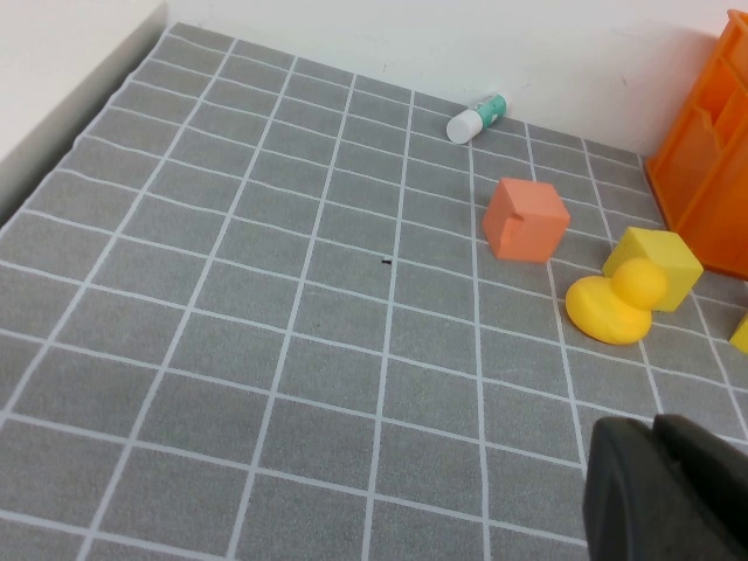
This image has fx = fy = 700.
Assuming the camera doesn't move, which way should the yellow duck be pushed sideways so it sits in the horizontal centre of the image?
left
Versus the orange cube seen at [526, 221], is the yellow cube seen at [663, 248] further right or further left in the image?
right
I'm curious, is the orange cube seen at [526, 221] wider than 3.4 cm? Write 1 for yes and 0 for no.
1
